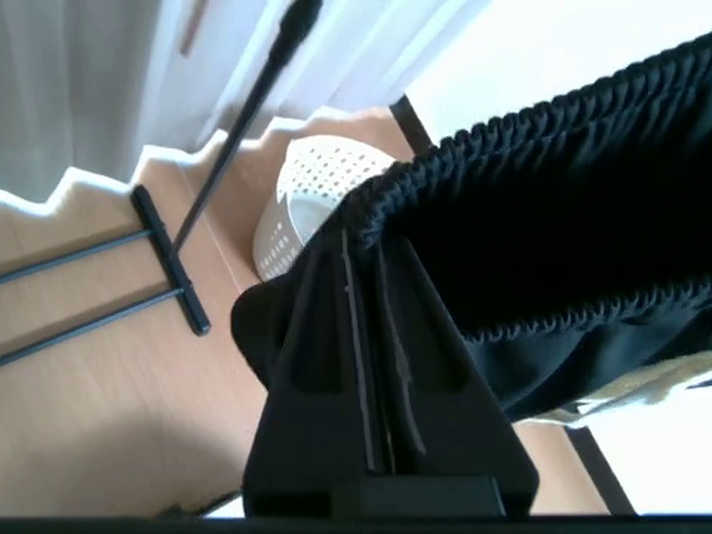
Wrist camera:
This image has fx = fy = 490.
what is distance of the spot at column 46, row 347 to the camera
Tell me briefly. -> The spot at column 46, row 347 sits about 39.3 in away.
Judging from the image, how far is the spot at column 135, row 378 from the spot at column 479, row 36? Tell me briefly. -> I'd say 51.6 in.
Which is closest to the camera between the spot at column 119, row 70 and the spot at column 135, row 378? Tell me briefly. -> The spot at column 119, row 70 is closer to the camera.
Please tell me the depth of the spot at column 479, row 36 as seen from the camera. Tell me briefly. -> Around 55.8 in.
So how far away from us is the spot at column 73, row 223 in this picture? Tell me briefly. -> Maybe 44.2 in.
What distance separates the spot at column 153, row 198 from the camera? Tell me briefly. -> Estimated at 48.3 in.
